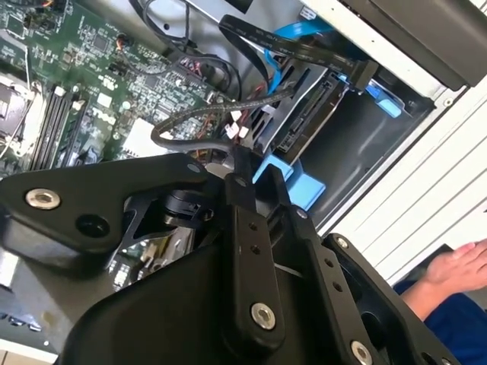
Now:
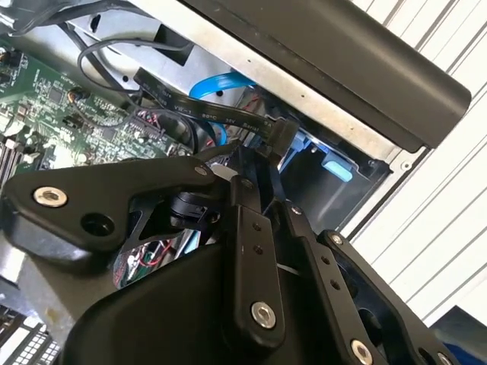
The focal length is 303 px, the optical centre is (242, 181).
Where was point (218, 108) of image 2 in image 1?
[311, 49]
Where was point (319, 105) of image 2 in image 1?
[385, 49]
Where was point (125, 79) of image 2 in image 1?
[167, 27]
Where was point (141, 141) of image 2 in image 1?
[183, 88]
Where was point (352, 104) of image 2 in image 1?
[412, 49]
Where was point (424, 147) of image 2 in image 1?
[465, 86]
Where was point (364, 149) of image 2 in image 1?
[416, 87]
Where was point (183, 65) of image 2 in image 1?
[244, 12]
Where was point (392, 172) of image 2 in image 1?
[435, 107]
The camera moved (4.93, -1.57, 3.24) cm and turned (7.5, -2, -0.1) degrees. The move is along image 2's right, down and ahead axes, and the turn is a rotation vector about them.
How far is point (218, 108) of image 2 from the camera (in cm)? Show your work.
In image 1: (311, 49)
Lens distortion: small
Without the rotation = (311, 49) rotated by (-7.5, 2, 0.1) degrees = (319, 93)
Shift in x = 319 - 218 = 101 px
Pixels from centre = 319 - 242 = 77 px
Depth = (focal length * move right - pixels from centre * move ahead) / shift = (303 * 4.93 - 77 * 3.24) / 101 = (1493.79 - 249.48) / 101 = 1244.31 / 101 = 12.3 cm
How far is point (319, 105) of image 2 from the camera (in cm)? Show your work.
In image 1: (385, 49)
Lens distortion: small
Without the rotation = (385, 49) rotated by (-7.5, 2, 0.1) degrees = (391, 92)
Shift in x = 391 - 319 = 72 px
Pixels from centre = 391 - 242 = 149 px
Depth = (focal length * move right - pixels from centre * move ahead) / shift = (303 * 4.93 - 149 * 3.24) / 72 = (1493.79 - 482.76) / 72 = 1011.03 / 72 = 14.0 cm
